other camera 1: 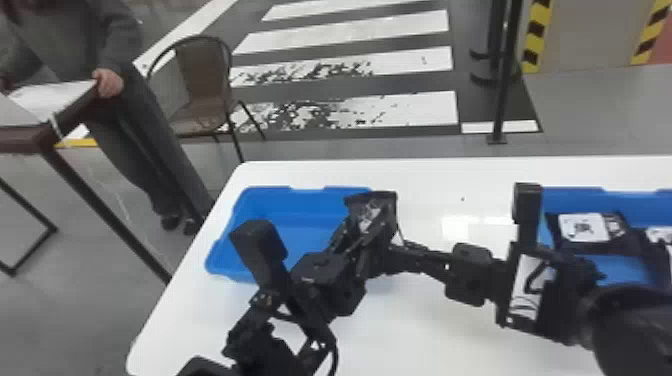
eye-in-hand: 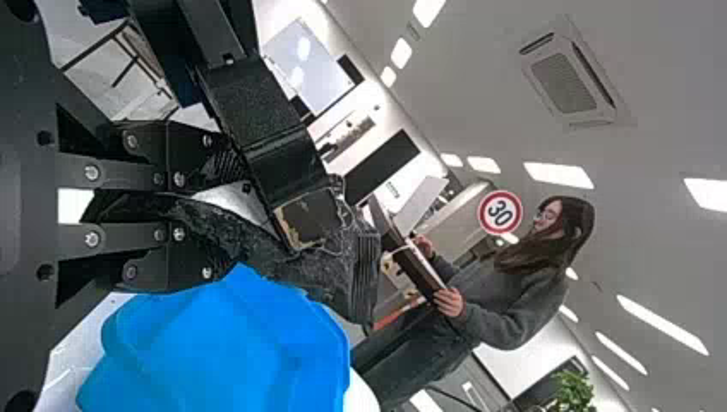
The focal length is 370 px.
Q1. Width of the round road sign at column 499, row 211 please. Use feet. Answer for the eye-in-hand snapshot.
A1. 1.4

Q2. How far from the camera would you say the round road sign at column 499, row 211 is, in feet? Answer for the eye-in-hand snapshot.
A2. 12.6

